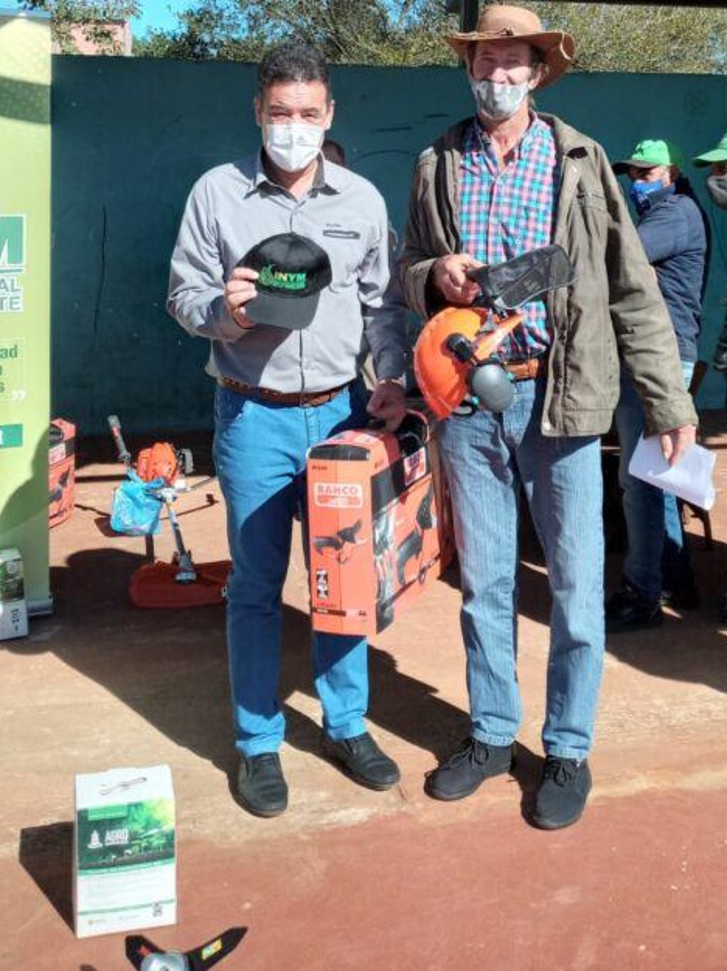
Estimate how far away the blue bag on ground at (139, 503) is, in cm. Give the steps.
Opposite edges: (131, 469), (131, 536)
True size ≈ 30.2 cm
Size in pixels = 536 - 469 = 67 px
Focal length ≈ 1250 px
Depth = focal length · true size / size in pixels = 1250 · 30.2 / 67 = 563.4 cm
